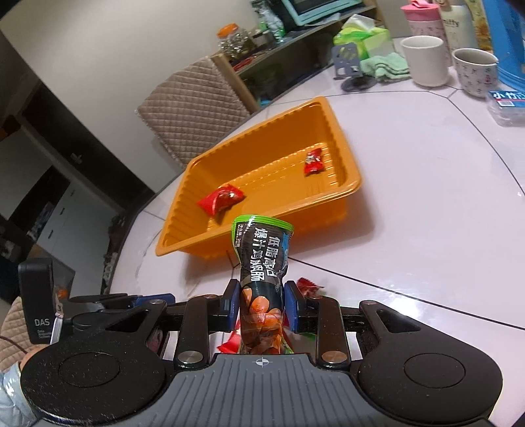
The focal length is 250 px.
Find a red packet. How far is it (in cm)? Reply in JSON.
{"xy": [221, 199], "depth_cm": 38.1}
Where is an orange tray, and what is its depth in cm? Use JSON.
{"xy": [346, 191], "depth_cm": 20.8}
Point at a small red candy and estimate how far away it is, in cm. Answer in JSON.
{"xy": [313, 161], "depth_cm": 33.3}
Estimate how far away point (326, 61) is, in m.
1.062
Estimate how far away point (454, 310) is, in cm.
15.6
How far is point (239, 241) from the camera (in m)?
0.150
